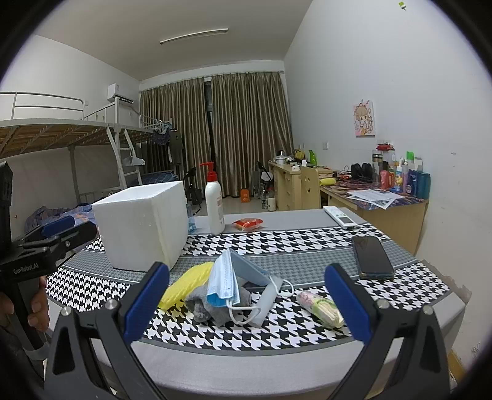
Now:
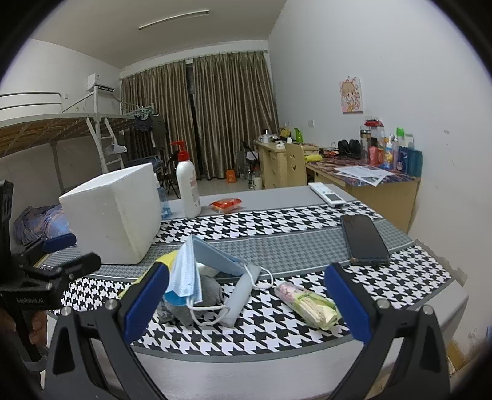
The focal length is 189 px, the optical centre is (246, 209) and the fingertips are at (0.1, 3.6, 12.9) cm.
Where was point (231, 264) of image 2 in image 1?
[259, 275]
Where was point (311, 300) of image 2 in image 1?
[327, 304]
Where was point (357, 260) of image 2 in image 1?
[365, 274]
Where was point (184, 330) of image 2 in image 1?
[217, 330]
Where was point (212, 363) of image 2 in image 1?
[242, 357]
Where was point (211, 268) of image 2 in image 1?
[240, 278]
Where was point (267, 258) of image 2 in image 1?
[288, 271]
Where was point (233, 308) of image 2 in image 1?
[261, 311]
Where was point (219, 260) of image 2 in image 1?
[250, 271]
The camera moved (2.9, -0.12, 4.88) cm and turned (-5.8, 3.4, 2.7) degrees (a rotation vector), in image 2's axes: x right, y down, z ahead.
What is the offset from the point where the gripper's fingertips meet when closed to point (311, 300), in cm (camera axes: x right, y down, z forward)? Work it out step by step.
Same point in image 1: (327, 304)
Lens distortion: too large to triangulate
Depth ≈ 18.0 cm
Right of the camera ≈ 7.1 cm
Down from the camera ≈ 9.9 cm
From the fingertips = (right, down, depth) - fingertips = (7.1, 9.9, 18.0) - (0.1, 3.6, 12.9) = (7.0, 6.3, 5.1) cm
If I closed now, would that point be between the fingertips? no
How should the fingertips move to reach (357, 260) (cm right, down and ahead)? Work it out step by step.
Same point in image 1: (365, 274)
Lens distortion: too large to triangulate
Depth ≈ 25.9 cm
Right of the camera ≈ 18.0 cm
Down from the camera ≈ 8.1 cm
From the fingertips = (right, down, depth) - fingertips = (18.0, 8.1, 25.9) - (0.1, 3.6, 12.9) = (17.9, 4.5, 13.0) cm
If I closed now, would that point be between the fingertips? no
